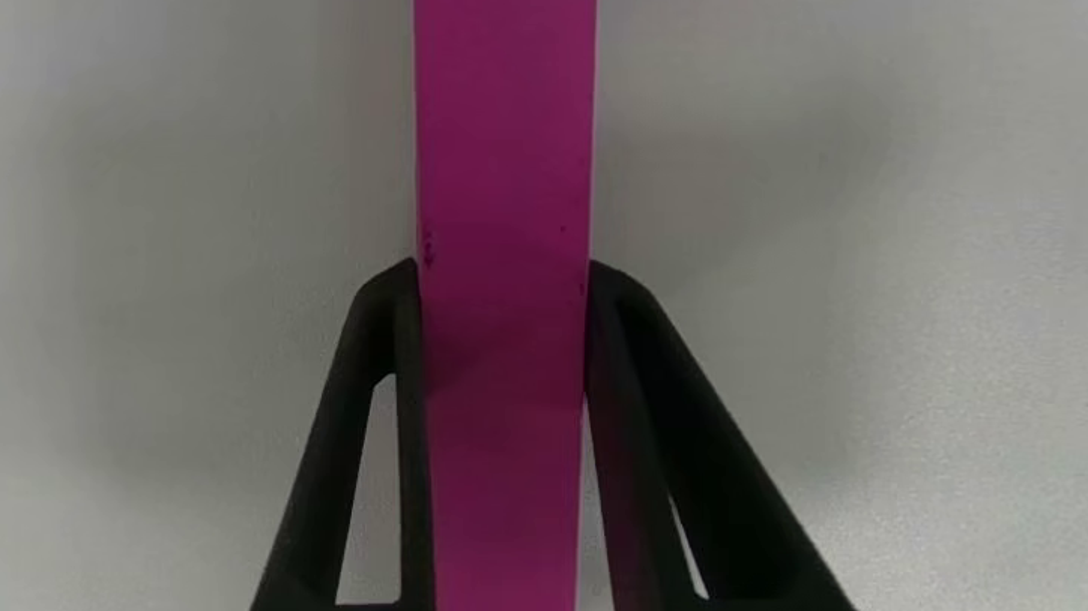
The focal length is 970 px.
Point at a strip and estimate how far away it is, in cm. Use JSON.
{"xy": [507, 74], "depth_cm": 10.1}
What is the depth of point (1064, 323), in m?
0.125
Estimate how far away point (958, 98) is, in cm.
11.7
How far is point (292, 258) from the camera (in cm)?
12.8
